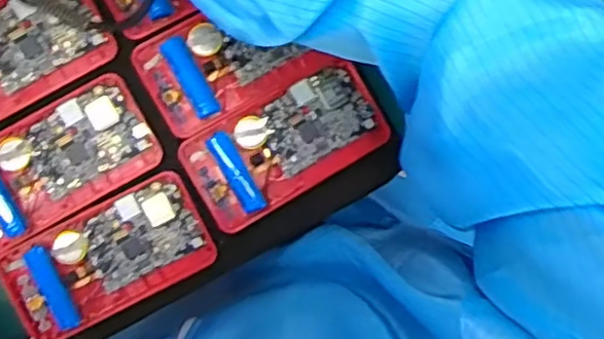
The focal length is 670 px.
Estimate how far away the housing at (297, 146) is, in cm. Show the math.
Opposite edges: (197, 192), (368, 89)
Physical size ≈ 12.3 cm
Size in the image = √((368 − 197)² + (192 − 89)²) = 200 px
Depth = focal length × physical size ÷ size in the image = 670 × 12.3 ÷ 200 = 41.2 cm
